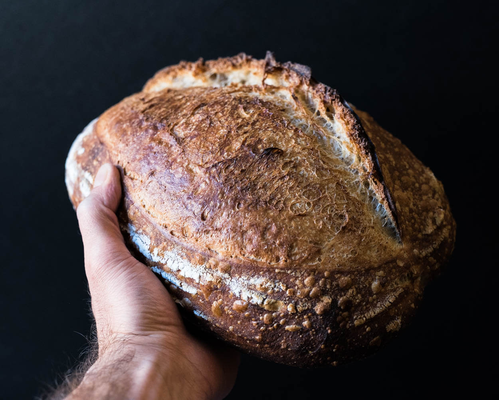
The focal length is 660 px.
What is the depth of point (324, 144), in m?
0.406
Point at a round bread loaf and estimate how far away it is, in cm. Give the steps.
Position in the image: (269, 206)
Endpoints: (105, 113), (419, 296)
Size in the image = sqrt((419 - 105)^2 + (296 - 113)^2) = 363 px
Physical size: about 21.5 cm
Distance from the camera = focal length * physical size / size in the image = 660 * 21.5 / 363 = 39.1 cm
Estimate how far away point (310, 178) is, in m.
0.383
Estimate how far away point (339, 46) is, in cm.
55.6
